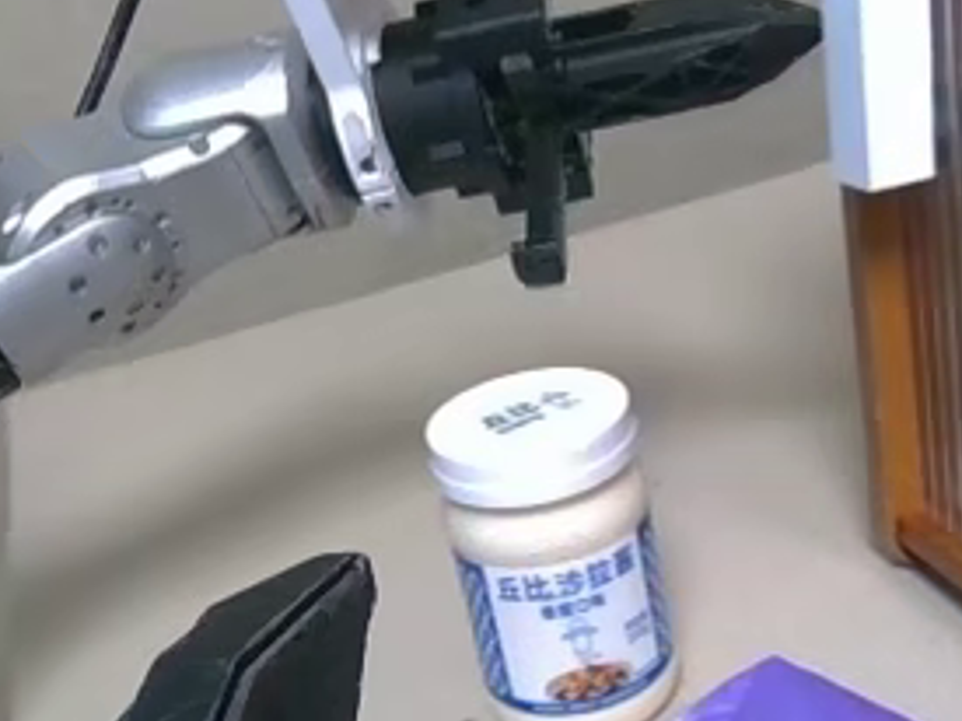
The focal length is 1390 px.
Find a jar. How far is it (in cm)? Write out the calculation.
Location: (529, 449)
Endpoints: (461, 577), (653, 539)
Span in the image = sqrt((653 - 461)^2 + (577 - 539)^2) = 196 px
True span: about 5.3 cm
Depth = focal length * true span / span in the image = 1390 * 5.3 / 196 = 37.6 cm
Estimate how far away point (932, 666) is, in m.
0.390
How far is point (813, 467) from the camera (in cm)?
51.4
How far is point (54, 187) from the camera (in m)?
0.356
